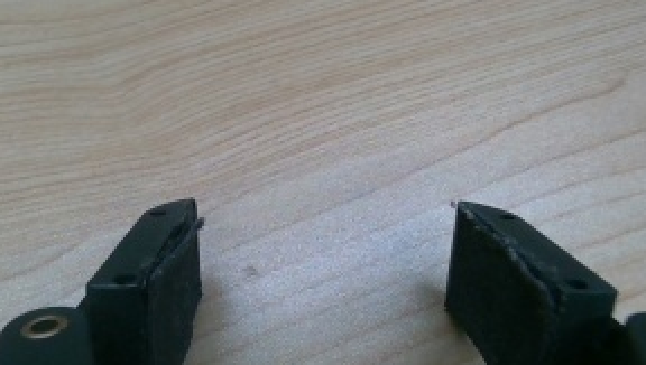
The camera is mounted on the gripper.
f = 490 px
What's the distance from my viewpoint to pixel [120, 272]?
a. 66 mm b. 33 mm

a

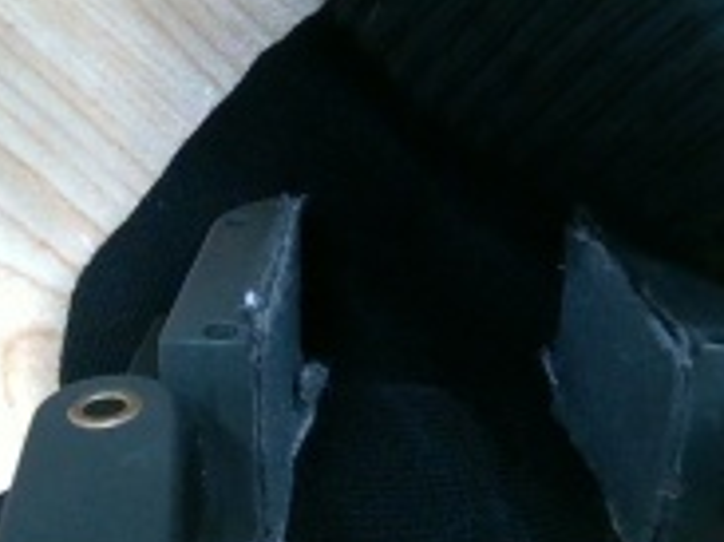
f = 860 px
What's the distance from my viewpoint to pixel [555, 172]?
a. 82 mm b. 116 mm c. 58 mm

a

